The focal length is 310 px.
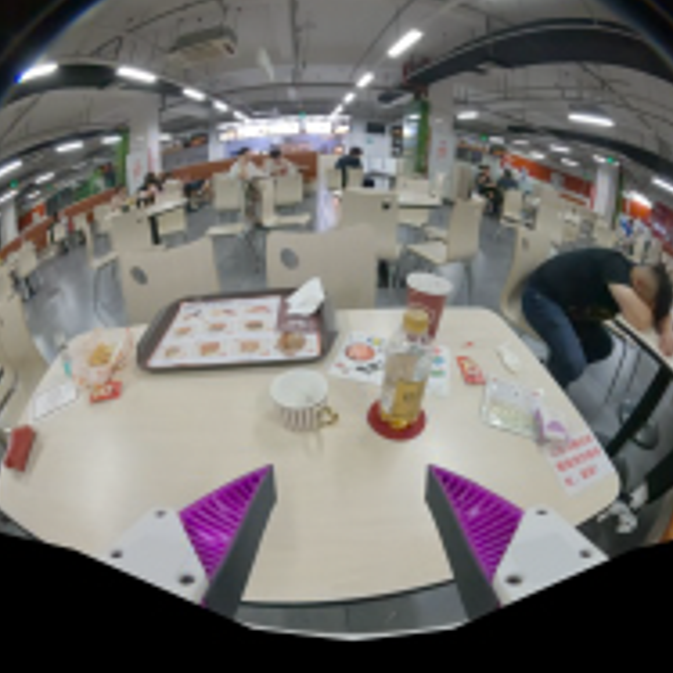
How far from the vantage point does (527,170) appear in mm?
6322

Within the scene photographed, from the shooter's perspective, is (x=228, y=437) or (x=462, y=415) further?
(x=462, y=415)

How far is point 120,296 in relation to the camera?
2.708m

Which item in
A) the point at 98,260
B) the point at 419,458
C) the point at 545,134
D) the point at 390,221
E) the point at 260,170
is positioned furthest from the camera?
the point at 545,134

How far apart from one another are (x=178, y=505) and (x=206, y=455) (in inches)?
3.56

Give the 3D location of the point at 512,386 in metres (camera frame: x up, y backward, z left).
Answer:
(-0.089, -0.508, -0.323)

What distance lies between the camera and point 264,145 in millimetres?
6564

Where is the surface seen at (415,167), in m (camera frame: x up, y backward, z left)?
(3.772, -6.077, -1.683)

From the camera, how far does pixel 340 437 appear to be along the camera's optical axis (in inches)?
16.96

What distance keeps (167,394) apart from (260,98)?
26.621ft

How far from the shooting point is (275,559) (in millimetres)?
277

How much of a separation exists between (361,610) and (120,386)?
952 mm

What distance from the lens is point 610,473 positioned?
0.322 metres

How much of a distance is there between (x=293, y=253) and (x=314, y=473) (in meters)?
0.683

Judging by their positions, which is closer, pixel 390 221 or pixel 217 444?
pixel 217 444

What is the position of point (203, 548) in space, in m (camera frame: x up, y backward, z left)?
(-0.065, -0.074, 0.043)

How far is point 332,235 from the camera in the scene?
3.013 ft

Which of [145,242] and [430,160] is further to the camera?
[430,160]

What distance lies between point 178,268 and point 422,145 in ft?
22.110

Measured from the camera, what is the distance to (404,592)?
24.5 cm

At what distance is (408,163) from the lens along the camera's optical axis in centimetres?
622.8

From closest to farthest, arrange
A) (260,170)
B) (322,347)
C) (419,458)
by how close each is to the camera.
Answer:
(419,458) < (322,347) < (260,170)

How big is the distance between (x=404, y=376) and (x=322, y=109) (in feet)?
27.307
